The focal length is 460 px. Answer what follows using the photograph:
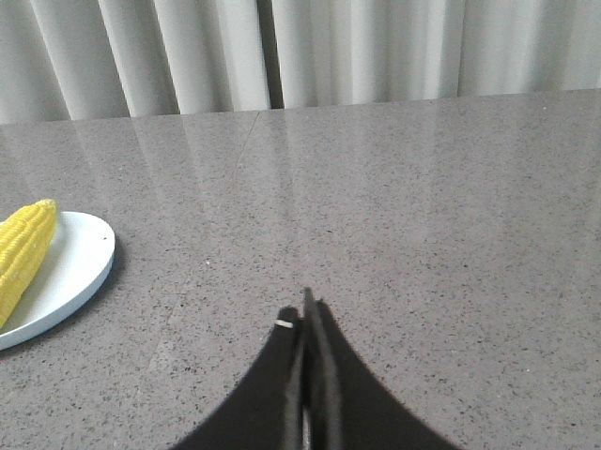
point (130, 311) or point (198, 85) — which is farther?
point (198, 85)

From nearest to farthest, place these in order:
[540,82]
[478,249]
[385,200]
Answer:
[478,249], [385,200], [540,82]

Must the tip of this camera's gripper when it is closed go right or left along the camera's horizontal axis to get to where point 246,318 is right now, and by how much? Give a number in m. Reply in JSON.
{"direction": "left", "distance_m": 0.042}

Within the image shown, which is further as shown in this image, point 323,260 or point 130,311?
point 323,260

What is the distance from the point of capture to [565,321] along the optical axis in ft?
1.073

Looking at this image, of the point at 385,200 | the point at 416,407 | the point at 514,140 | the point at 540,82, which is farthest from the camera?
the point at 540,82

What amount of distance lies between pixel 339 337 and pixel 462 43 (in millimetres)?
717

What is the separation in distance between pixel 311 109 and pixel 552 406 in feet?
1.863

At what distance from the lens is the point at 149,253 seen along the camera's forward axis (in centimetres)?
44.4

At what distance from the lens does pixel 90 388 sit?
31.4 cm

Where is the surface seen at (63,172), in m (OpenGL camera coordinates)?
(-0.314, 0.057, -0.625)

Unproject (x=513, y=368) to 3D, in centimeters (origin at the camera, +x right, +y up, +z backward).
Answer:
(13.7, -9.9, -29.7)

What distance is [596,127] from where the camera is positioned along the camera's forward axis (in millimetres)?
593

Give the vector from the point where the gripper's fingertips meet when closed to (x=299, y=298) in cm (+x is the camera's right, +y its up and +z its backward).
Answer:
(-0.2, -3.6, -25.5)

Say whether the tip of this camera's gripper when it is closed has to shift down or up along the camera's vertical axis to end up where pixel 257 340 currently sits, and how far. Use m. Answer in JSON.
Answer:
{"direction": "down", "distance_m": 0.060}

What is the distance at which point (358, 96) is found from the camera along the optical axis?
0.750 metres

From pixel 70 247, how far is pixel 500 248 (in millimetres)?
402

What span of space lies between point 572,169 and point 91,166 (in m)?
0.592

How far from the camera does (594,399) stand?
27.4 cm

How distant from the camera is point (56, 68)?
2.484ft

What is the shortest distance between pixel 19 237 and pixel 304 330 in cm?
38.8

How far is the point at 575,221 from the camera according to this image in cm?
42.6

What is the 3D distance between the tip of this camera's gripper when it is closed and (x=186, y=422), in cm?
20.7

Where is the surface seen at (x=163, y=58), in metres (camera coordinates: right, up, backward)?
(-0.221, 0.258, -0.769)

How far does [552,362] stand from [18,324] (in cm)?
38.9

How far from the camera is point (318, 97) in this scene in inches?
30.67

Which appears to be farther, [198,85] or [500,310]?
[198,85]
